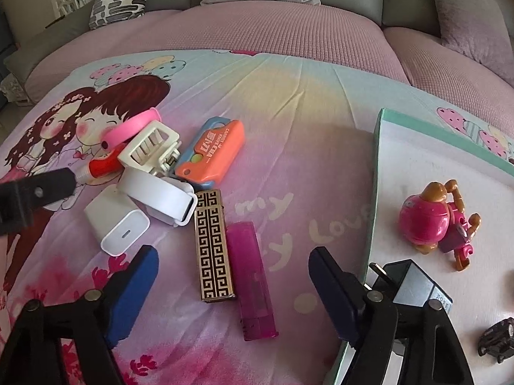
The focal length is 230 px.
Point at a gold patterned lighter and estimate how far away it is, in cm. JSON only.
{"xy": [214, 245], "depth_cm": 14.6}
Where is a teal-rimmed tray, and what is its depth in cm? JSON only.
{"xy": [377, 183], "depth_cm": 13.3}
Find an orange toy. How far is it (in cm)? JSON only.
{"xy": [214, 151], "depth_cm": 18.3}
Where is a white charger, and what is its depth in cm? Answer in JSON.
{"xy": [116, 221], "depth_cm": 15.0}
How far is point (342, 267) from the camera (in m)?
0.134
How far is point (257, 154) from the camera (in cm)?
19.8
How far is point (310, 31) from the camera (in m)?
0.381
